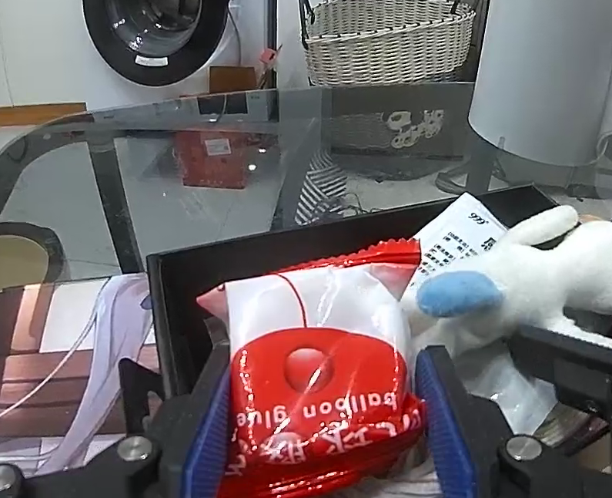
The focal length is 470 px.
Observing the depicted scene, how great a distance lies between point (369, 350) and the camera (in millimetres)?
108

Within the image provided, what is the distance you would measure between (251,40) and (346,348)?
4.108 ft

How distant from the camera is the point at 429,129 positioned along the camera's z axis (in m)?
0.442

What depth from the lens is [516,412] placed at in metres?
0.138

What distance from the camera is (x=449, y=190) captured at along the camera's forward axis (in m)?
0.350

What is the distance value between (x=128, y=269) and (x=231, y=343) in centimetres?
19.2

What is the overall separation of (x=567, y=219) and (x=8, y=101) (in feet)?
6.201

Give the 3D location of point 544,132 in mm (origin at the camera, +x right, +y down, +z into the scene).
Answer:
(213, -104, 376)

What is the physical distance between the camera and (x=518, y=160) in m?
0.392

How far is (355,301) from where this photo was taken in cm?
11.7

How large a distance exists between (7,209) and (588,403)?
1.330ft

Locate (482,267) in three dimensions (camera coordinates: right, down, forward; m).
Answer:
(0.056, 0.006, 0.144)

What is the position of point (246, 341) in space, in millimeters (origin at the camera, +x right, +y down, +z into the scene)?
(-14, 22, 111)

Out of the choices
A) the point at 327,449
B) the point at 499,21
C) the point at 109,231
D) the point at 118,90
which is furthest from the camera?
the point at 118,90

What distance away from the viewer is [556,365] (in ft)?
0.392

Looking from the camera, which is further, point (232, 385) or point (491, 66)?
point (491, 66)

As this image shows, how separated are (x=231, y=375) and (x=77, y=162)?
36.8 centimetres

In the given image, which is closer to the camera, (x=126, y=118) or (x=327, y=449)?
(x=327, y=449)

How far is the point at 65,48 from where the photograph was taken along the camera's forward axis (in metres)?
1.316

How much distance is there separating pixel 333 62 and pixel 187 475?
3.332 ft

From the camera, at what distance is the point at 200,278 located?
0.174 meters

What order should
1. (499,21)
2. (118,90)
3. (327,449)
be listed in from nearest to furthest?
(327,449), (499,21), (118,90)

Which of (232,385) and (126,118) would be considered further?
(126,118)
